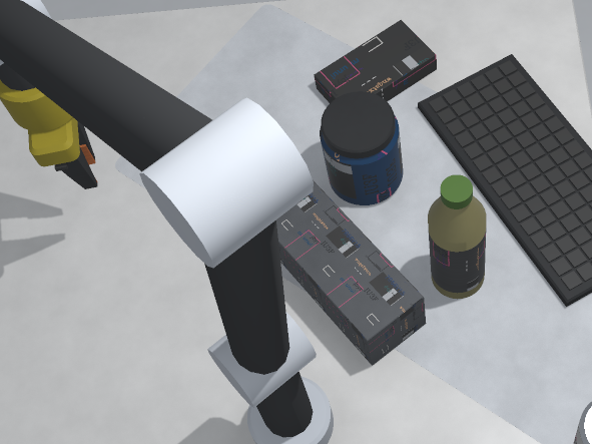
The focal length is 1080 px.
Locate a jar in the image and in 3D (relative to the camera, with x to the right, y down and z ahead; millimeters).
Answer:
(362, 147), at (68, -77, 1114)

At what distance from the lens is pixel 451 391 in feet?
3.57

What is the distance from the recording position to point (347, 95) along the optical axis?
45.22 inches

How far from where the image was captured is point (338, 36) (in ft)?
4.37

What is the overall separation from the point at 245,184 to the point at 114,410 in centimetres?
63.3

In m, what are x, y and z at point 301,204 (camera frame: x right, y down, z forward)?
(0.005, -0.018, 1.142)

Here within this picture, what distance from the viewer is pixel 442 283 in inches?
43.95

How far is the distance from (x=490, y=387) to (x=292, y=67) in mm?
470

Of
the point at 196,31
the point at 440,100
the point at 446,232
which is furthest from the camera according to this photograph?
the point at 196,31

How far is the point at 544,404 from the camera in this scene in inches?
42.00

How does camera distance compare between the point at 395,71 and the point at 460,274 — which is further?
the point at 395,71

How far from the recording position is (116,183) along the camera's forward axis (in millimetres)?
1268

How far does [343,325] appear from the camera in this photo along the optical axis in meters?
1.11

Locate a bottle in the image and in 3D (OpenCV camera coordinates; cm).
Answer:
(457, 239), at (15.4, 1.6, 102.5)

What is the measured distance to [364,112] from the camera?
1.14 metres

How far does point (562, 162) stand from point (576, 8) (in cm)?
105.7

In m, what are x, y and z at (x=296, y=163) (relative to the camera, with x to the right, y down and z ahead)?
(0.000, -0.030, 0.565)

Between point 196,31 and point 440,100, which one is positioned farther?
point 196,31

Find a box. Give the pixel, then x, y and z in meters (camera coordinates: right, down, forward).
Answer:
(349, 277), at (0.054, 0.056, 1.092)

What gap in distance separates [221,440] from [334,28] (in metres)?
0.54
